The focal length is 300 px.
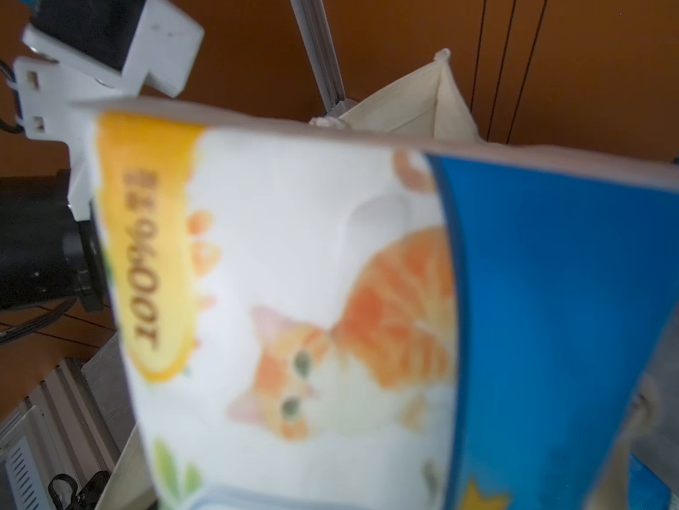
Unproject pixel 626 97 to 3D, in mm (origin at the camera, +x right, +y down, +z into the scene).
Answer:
(357, -182, 345)

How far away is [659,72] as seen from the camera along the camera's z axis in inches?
12.19

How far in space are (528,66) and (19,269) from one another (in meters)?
0.54

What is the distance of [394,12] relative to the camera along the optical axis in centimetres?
47.2

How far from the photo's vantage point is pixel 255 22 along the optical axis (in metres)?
0.53

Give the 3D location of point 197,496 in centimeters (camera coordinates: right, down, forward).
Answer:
(-2.8, 4.6, 6.3)

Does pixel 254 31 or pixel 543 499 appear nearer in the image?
pixel 543 499

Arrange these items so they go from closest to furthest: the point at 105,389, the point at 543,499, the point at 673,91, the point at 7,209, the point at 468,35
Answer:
the point at 543,499
the point at 7,209
the point at 673,91
the point at 468,35
the point at 105,389

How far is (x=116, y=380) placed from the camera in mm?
520

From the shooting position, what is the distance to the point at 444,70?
22.9 centimetres

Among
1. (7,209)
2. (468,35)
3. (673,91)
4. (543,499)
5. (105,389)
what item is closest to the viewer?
(543,499)

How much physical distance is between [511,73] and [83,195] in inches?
19.98

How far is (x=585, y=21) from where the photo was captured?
0.32 meters

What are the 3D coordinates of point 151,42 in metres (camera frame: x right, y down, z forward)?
(-0.077, -0.082, 0.127)

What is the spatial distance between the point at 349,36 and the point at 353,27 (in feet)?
0.07

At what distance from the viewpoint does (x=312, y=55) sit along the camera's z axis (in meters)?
0.64

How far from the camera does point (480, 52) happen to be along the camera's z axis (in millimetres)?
423

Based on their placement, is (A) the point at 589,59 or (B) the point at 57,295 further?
(A) the point at 589,59

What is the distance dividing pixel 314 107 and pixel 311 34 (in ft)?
0.48

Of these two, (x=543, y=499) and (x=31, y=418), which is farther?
(x=31, y=418)

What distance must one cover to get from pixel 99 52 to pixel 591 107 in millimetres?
517

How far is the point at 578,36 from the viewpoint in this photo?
0.33 metres

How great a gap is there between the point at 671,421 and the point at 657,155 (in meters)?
0.30
